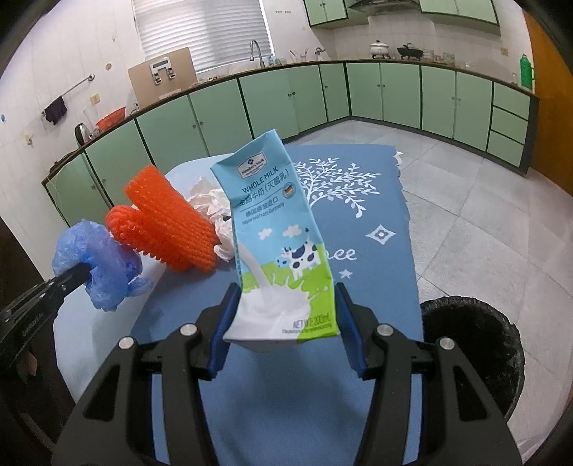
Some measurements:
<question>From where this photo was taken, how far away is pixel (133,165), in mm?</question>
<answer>Around 1231 mm</answer>
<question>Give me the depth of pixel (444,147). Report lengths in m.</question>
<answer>Around 1.480 m</answer>
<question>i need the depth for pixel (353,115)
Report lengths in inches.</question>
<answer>Around 90.4 in</answer>
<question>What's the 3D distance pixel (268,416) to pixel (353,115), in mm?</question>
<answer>Around 2807 mm</answer>
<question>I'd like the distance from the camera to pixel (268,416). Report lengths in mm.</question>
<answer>Around 118 mm</answer>
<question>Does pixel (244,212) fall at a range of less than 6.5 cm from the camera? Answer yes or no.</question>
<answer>No</answer>
